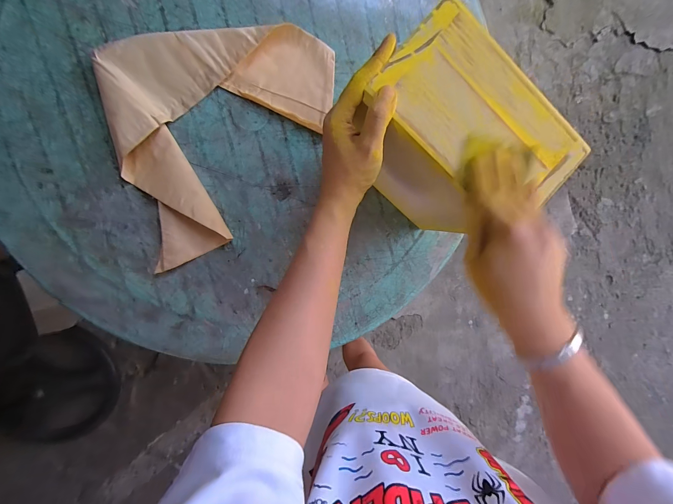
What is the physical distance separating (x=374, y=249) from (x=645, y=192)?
1.611m

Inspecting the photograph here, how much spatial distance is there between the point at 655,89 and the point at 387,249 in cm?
172.1

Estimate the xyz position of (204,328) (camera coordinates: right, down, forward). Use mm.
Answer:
(-235, 136, 521)

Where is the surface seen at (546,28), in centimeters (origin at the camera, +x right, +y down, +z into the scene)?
(88.5, -94.4, 123.7)

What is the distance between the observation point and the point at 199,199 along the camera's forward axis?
0.477 meters

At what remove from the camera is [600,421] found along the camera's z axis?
244 mm

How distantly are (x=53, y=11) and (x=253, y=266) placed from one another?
1.582ft

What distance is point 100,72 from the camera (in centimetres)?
44.1

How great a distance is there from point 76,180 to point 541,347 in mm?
664

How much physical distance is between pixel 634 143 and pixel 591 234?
0.441 metres

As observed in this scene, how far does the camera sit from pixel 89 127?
0.470 meters

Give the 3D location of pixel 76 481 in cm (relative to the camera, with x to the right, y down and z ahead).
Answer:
(-101.8, 90.0, 114.6)

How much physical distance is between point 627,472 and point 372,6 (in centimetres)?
67.8

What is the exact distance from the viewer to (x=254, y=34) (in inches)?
18.40

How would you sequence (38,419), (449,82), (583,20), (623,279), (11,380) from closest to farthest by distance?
(449,82) < (11,380) < (38,419) < (583,20) < (623,279)

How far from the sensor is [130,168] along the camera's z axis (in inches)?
18.61

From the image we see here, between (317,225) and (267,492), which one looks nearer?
(267,492)

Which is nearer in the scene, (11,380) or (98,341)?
(11,380)

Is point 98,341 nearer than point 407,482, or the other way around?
point 407,482

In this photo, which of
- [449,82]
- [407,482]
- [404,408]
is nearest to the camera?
[407,482]

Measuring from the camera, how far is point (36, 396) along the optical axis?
100.5 cm

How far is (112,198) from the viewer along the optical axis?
482 millimetres

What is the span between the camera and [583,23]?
125.2cm
